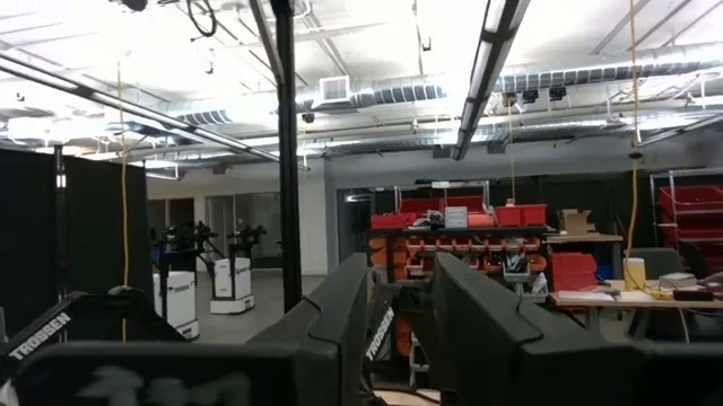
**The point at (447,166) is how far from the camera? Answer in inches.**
About 205.8 in from the camera.

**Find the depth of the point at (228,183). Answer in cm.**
I'd estimate 532.3 cm.

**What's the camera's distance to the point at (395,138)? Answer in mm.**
5095 mm or so.

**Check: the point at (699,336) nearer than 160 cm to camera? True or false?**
false

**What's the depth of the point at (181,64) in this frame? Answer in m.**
I'd say 3.573 m.

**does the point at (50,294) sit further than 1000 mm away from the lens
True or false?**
true

